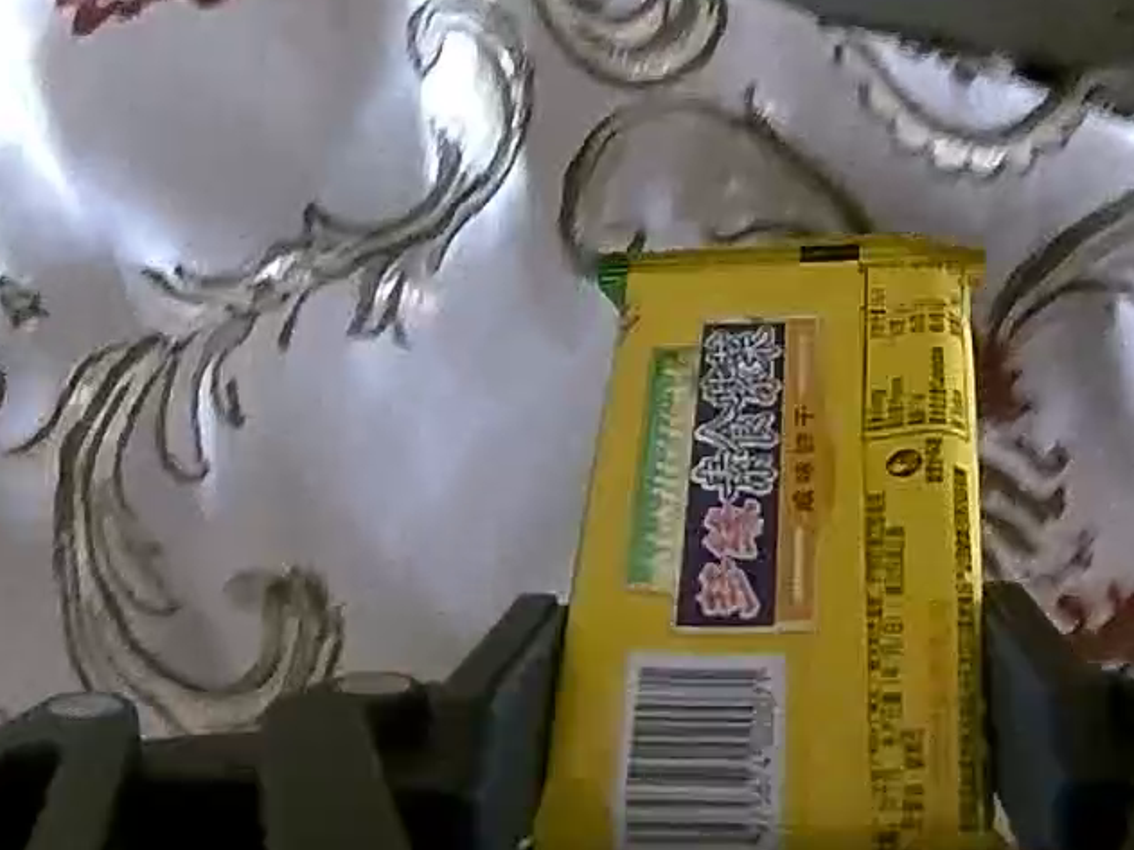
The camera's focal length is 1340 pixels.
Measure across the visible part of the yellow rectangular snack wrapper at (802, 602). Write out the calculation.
True span ≈ 4.3 cm
Edge pixels: (572, 602), (978, 602)
Apparent span = 978 − 572 = 406 px
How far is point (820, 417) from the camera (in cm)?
15.5
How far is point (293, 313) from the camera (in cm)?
25.4
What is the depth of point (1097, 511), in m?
0.292
